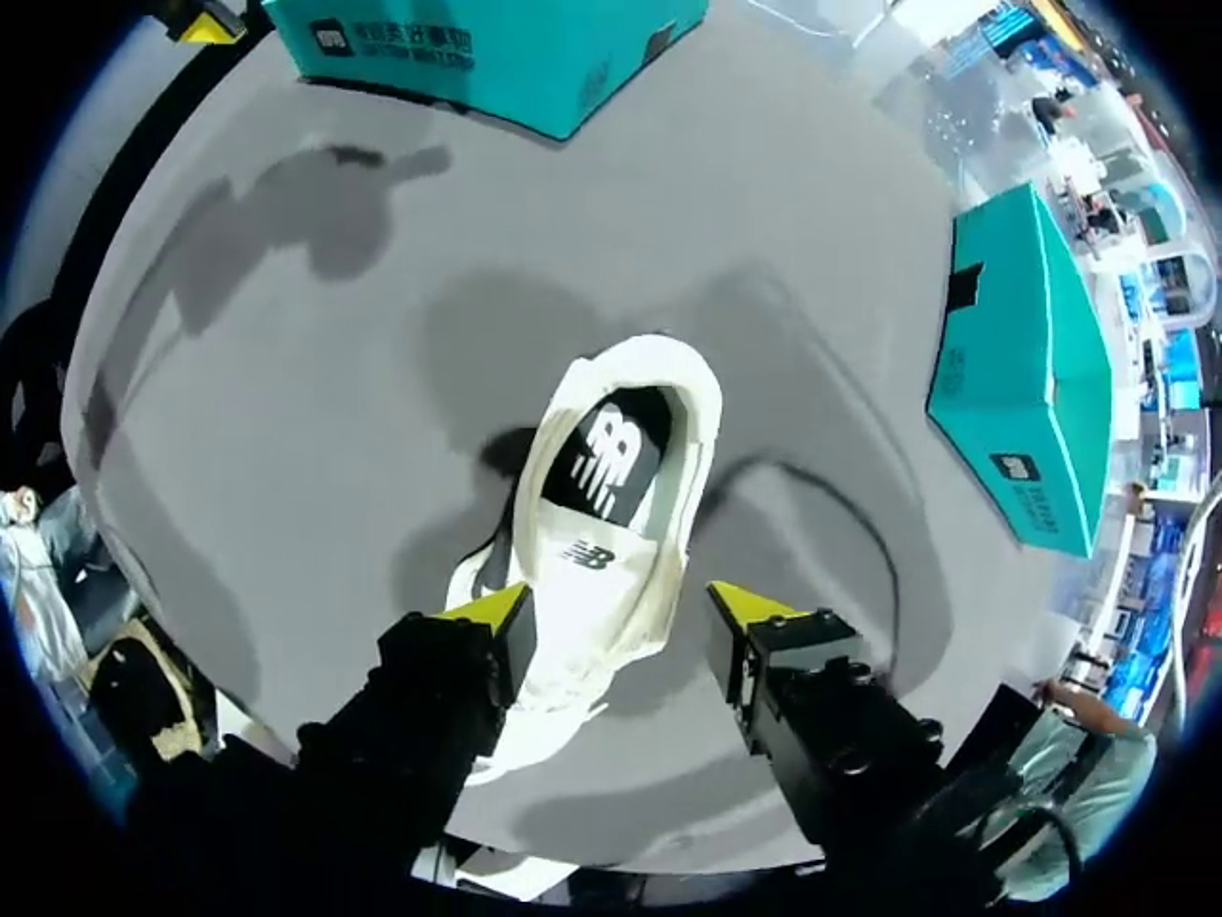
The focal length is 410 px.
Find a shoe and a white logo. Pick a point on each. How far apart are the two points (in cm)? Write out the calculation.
Shoe: at (638, 405), depth ≈ 22.2 cm
White logo: at (613, 440), depth ≈ 21.9 cm
Difference across the image ≈ 2.3 cm
Depth difference = 22.2 − 21.9 = 0.3 cm
Distance = √(difference across the image² + depth difference²) = √(2.3² + 0.3²) = 2.3 cm
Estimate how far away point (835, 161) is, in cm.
29.3
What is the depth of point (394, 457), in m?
0.238
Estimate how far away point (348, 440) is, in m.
0.231
